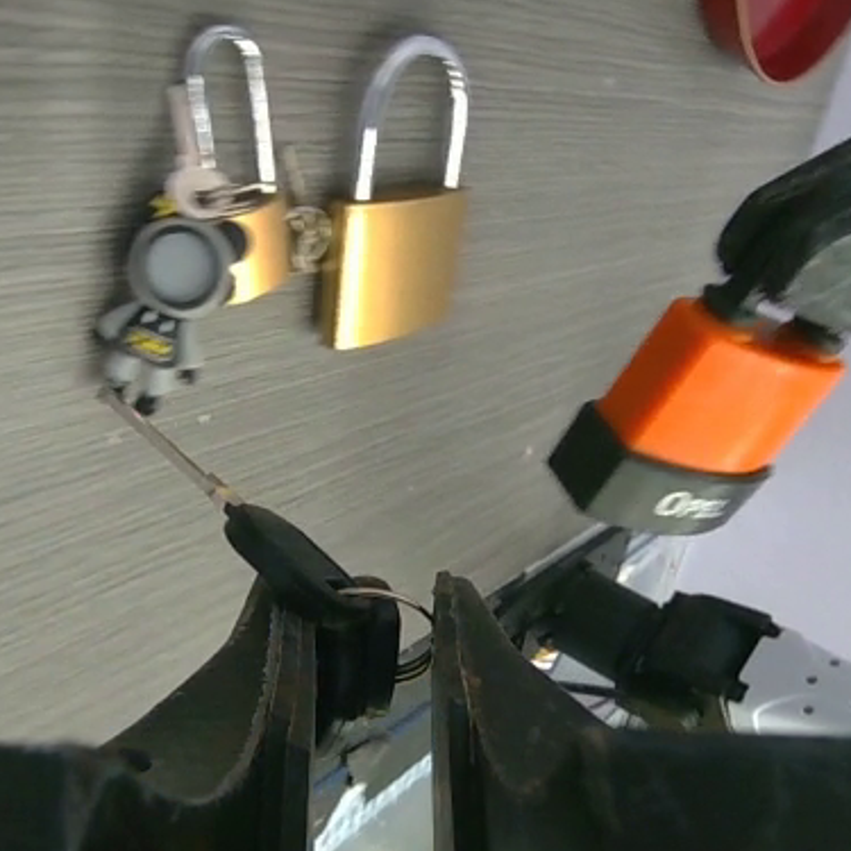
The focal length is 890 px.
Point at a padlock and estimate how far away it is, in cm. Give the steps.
Location: (391, 262)
Edges: (382, 340), (422, 34)
Apparent span = sqrt((422 - 382)**2 + (340 - 34)**2) = 309 px
Physical span ~ 9.9 cm
Depth = focal length * physical span / apparent span = 890 * 9.9 / 309 = 28.5 cm
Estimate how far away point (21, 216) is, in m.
0.210
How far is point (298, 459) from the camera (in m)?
0.336
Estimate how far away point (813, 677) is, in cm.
53.1
